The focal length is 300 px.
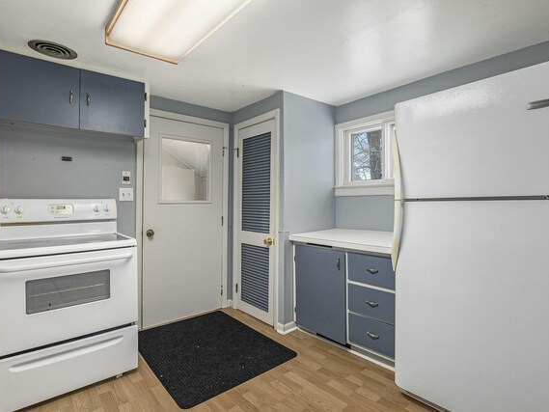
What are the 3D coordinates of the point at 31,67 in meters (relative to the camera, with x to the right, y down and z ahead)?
(-1.66, -0.95, 2.13)

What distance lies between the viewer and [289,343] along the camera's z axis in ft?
8.45

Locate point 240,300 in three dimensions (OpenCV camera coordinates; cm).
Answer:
(-37, 106, 339)

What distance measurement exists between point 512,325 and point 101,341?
2364mm

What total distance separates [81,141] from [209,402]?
7.35ft

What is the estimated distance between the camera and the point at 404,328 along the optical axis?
1.77 meters

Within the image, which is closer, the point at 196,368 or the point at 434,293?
the point at 434,293

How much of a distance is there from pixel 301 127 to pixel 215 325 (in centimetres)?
211

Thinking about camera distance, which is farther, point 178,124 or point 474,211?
point 178,124

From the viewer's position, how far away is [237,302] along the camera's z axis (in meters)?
3.43

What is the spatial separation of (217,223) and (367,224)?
1.63 metres

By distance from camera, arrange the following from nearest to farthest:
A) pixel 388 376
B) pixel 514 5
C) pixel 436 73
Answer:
1. pixel 514 5
2. pixel 388 376
3. pixel 436 73

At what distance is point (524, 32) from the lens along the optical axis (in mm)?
1821

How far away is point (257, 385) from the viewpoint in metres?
2.00

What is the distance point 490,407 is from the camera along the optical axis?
144cm

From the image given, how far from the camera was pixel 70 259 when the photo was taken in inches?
75.2

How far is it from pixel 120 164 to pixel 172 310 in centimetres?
151

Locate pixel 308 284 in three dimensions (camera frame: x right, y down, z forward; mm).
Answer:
(308, 706, 2715)

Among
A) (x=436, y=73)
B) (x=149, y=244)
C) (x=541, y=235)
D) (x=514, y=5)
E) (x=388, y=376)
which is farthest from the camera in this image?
(x=149, y=244)

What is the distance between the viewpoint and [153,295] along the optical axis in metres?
3.00

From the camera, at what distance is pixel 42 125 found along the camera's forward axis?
7.54ft

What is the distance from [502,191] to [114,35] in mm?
2293

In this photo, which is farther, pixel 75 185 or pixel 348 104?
pixel 348 104
